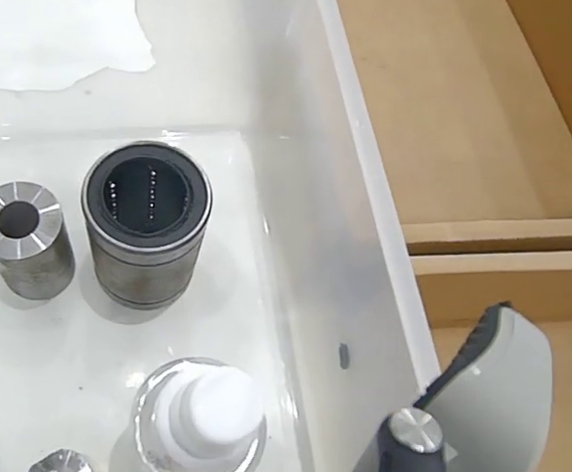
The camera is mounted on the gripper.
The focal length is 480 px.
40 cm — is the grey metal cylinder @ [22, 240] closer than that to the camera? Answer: Yes
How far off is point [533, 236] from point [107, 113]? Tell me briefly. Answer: Around 21.7 cm, point to point.
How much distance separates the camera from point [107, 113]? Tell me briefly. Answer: Roughly 26.2 cm.
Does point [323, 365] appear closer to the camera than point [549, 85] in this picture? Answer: Yes
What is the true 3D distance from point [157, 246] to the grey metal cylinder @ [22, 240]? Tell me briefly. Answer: Just about 6.0 cm.
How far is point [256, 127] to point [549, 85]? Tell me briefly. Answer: I get 21.8 cm.
